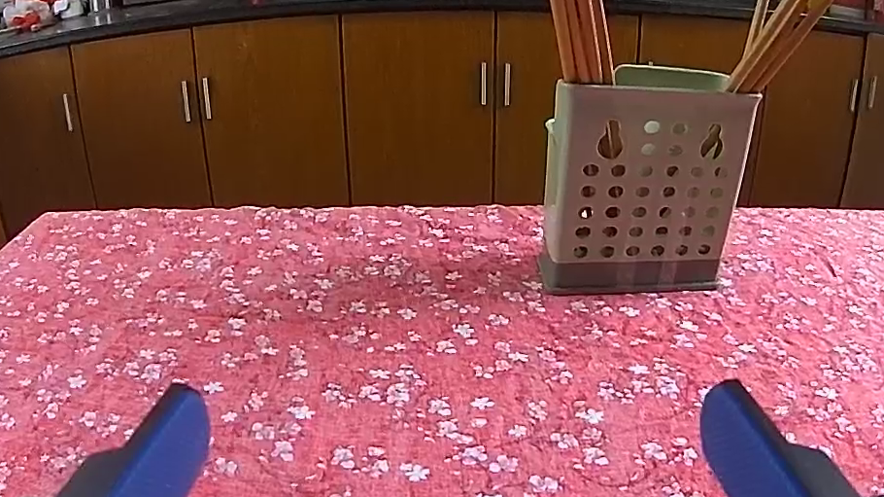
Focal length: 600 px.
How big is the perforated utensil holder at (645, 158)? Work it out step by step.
Real size ≈ 15.5 cm
Edge pixels: (643, 289), (655, 66)
Size in the image = √((655 − 643)² + (289 − 66)²) = 223 px
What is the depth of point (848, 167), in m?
1.656
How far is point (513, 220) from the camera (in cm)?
50.0
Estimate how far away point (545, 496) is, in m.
0.242
